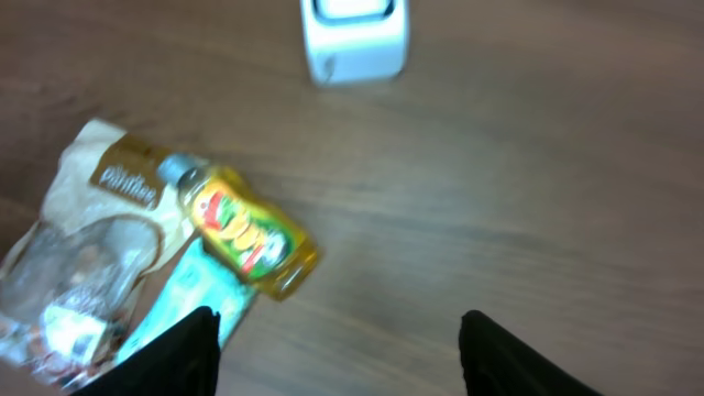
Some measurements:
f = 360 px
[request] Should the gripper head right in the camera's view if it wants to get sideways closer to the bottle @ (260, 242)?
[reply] no
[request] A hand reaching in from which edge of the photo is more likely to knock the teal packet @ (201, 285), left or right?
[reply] left
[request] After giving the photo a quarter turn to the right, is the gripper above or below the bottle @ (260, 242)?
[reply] below
